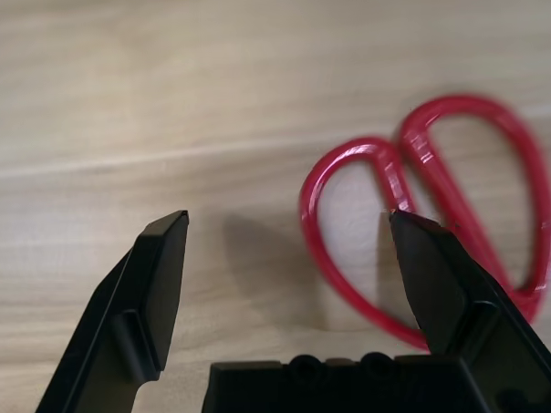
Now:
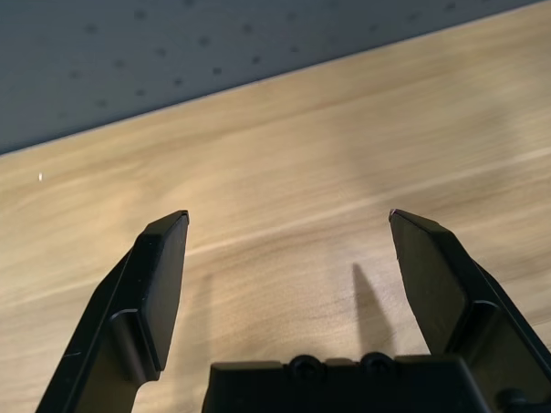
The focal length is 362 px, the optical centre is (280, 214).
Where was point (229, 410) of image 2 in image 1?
on the gripper
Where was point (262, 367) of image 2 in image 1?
on the gripper
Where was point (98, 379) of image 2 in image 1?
on the gripper
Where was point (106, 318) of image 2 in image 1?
on the gripper
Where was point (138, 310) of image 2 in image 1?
on the gripper
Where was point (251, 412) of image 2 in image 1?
on the gripper
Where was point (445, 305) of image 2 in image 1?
on the gripper
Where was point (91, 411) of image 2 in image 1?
on the gripper
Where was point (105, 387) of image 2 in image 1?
on the gripper
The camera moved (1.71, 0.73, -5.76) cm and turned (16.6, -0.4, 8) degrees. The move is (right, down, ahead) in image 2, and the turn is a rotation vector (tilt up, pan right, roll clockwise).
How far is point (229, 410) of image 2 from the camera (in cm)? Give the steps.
In image 1: it moves with the camera, so can't triangulate
Depth by eye ≈ 6.0 cm
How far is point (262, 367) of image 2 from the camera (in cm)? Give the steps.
In image 1: it moves with the camera, so can't triangulate
Depth by eye ≈ 6.7 cm
